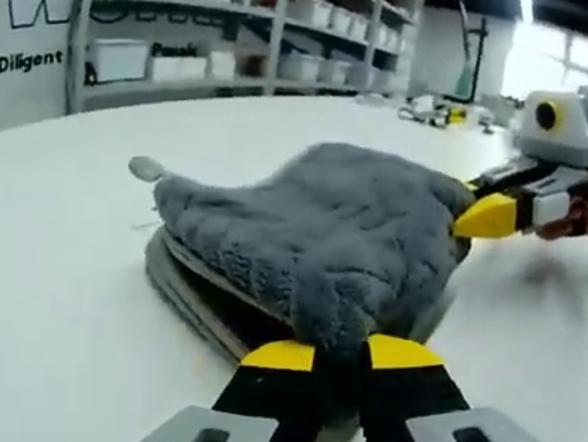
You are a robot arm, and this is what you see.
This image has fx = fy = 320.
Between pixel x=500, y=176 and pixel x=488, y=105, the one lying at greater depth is pixel x=488, y=105.
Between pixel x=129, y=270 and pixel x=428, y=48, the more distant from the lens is pixel x=428, y=48.
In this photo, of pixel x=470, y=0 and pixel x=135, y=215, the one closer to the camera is pixel x=135, y=215.
